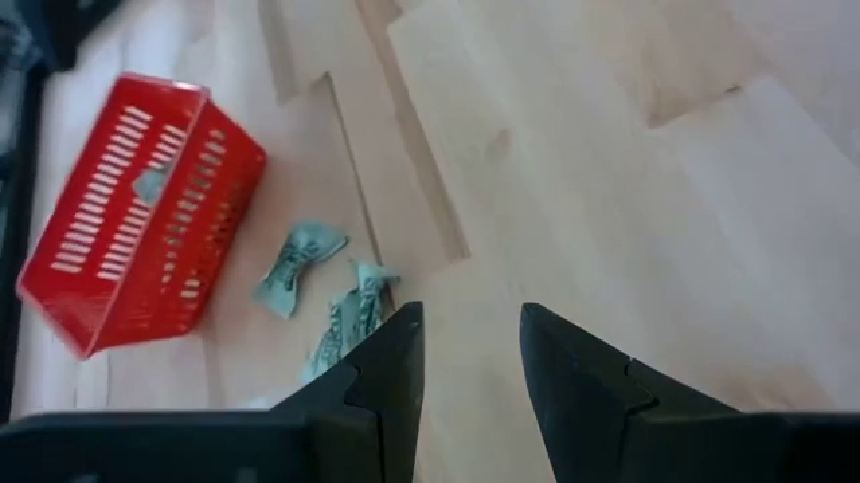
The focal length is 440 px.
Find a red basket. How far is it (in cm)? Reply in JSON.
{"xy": [148, 283], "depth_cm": 22.8}
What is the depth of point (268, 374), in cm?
23.0
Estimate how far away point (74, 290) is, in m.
0.281
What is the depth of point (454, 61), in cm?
22.7
